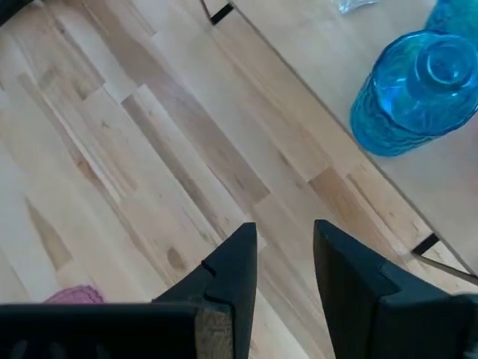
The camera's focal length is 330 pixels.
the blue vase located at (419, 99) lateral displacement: right: 7.7cm
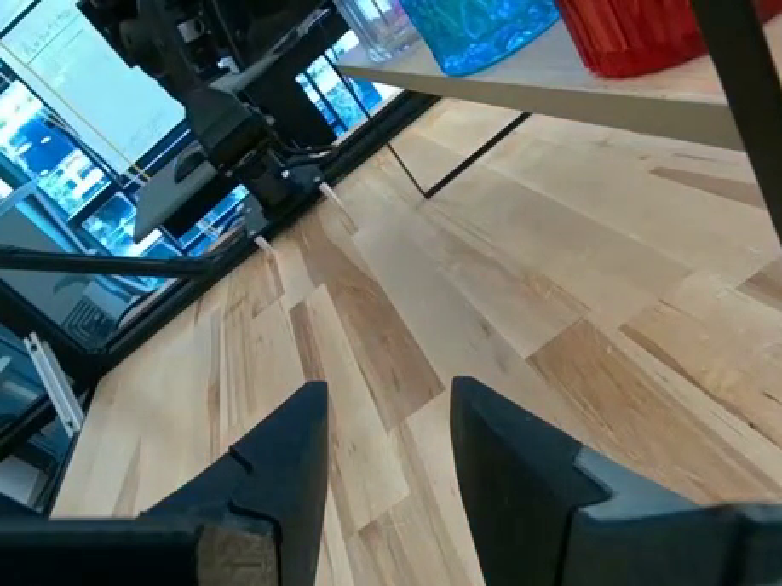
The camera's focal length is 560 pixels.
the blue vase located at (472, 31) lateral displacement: right: 3.9cm
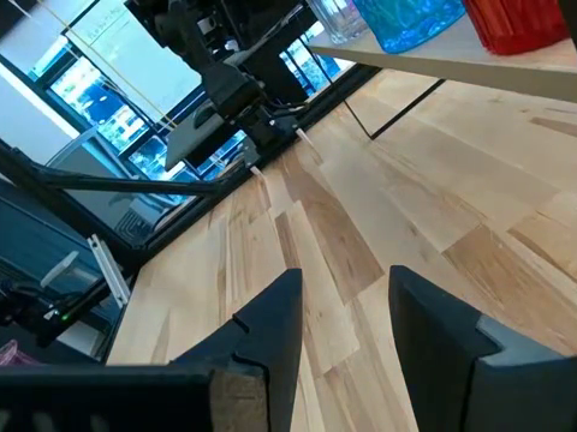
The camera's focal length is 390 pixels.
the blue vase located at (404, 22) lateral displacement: right: 3.8cm
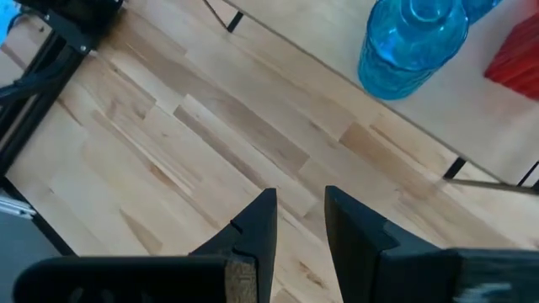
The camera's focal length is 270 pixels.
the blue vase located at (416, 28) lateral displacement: right: 7.3cm
